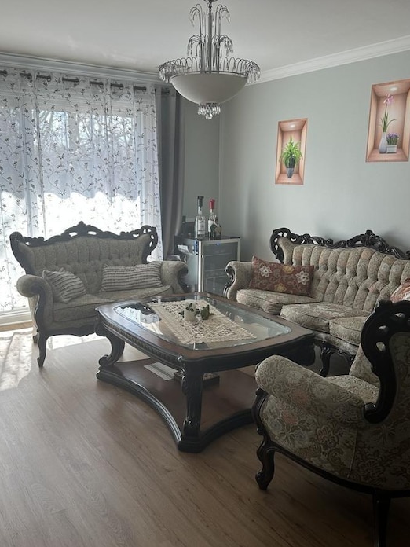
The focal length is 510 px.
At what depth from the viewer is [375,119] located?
15.3ft

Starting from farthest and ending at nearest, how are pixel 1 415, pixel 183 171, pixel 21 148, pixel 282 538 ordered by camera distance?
1. pixel 183 171
2. pixel 21 148
3. pixel 1 415
4. pixel 282 538

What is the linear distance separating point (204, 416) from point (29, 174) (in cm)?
333

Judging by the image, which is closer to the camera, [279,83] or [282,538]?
[282,538]

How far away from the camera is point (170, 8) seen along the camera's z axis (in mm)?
3460

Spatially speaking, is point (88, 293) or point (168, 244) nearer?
point (88, 293)

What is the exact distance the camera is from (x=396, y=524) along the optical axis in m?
2.35

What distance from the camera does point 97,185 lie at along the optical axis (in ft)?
18.6

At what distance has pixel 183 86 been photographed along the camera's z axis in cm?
313

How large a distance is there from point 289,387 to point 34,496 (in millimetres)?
1384

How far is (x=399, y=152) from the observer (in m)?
4.49

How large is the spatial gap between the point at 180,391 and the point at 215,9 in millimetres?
2629

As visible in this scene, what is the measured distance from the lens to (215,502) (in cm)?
248

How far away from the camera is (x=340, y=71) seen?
4.92m

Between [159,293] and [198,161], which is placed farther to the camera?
[198,161]

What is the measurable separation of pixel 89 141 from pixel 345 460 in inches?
176

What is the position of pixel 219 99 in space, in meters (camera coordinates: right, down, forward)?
(0.09, -1.09, 3.20)

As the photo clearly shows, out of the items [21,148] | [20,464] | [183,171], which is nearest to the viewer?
[20,464]

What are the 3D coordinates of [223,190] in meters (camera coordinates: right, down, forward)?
(0.24, -1.07, 6.62)

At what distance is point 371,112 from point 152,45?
2.06 m

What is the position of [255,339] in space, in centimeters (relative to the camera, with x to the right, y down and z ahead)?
(32, 42, 325)

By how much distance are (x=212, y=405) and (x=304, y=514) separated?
1082 millimetres

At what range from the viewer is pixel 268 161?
19.2 ft
